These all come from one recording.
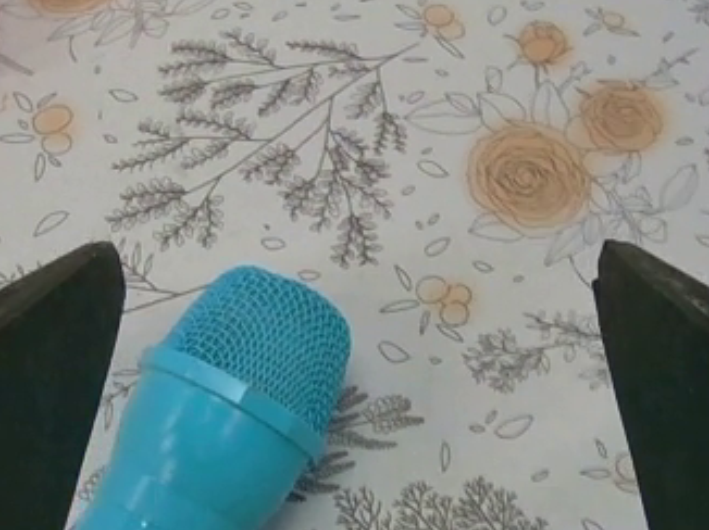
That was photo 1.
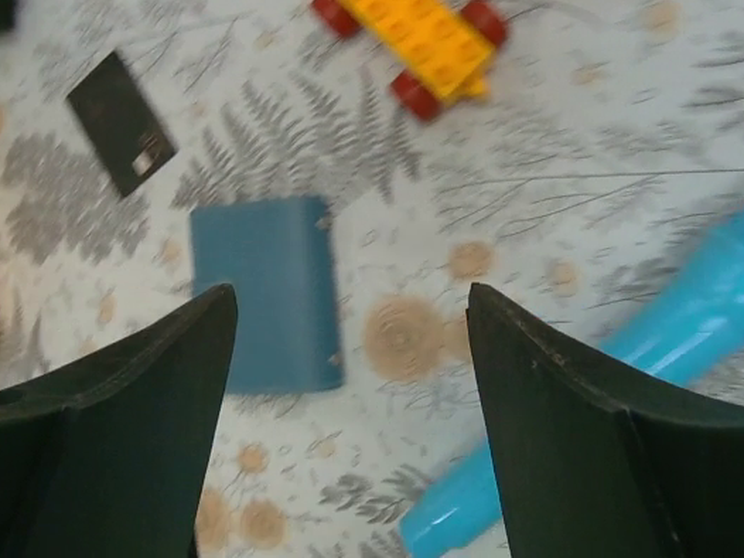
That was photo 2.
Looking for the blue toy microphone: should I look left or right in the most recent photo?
right
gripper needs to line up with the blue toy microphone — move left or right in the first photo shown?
left
